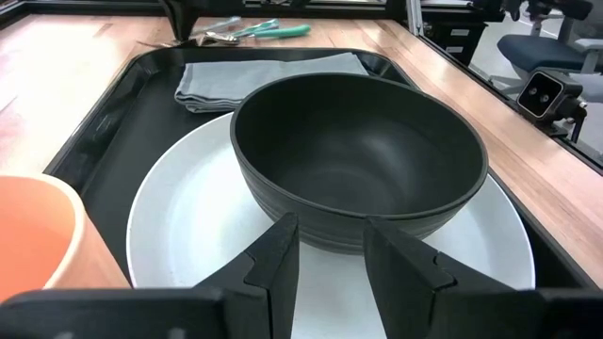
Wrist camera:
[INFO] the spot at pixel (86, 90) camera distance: 37.7cm.
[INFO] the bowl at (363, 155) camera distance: 24.5cm.
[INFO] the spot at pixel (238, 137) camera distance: 17.9cm.
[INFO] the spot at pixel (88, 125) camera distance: 28.5cm.
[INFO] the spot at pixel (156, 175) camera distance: 22.6cm.
